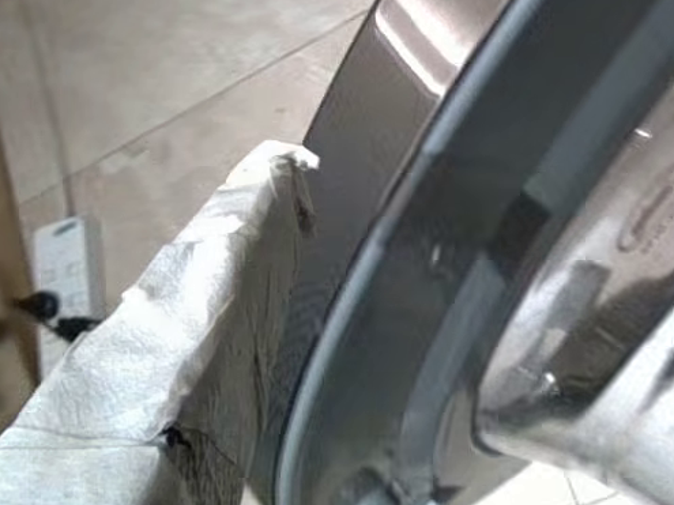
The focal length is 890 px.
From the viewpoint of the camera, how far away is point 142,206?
135.7cm

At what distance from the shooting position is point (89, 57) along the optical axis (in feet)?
4.835

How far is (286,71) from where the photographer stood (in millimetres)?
1243

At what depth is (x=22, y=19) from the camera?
1.574 metres

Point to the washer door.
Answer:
(499,144)

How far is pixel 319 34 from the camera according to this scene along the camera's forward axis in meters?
1.223

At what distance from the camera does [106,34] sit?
4.776 ft

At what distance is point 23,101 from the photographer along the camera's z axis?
1.549m
